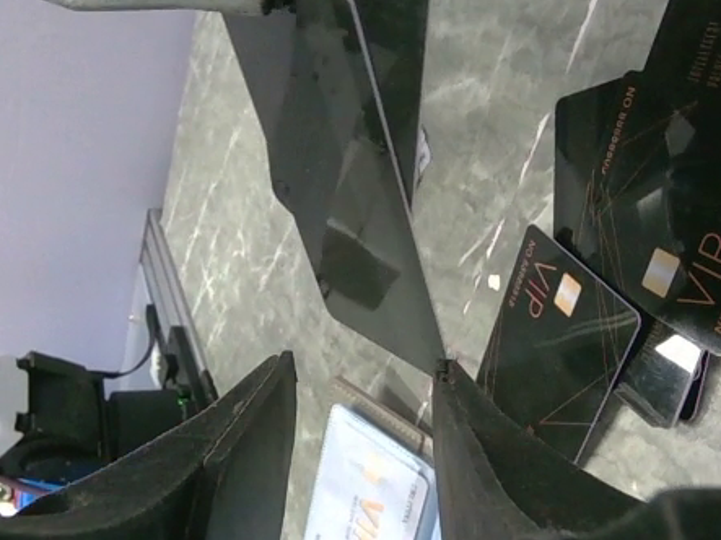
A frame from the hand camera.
The straight-line distance between the gripper tips and the silvery VIP card is 15.9 cm.
